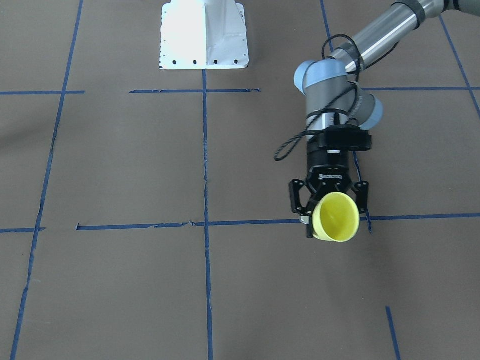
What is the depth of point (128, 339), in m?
0.73
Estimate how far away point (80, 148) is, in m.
0.90
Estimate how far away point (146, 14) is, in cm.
111.6
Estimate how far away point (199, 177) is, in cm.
88.2
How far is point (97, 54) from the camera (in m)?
1.03
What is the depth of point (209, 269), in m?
0.79
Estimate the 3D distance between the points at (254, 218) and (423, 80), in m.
0.70
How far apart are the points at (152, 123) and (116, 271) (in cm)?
39.9
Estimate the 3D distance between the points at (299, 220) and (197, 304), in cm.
31.2
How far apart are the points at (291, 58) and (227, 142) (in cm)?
36.3
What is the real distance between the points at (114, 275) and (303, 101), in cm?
68.7
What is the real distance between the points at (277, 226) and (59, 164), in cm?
57.3
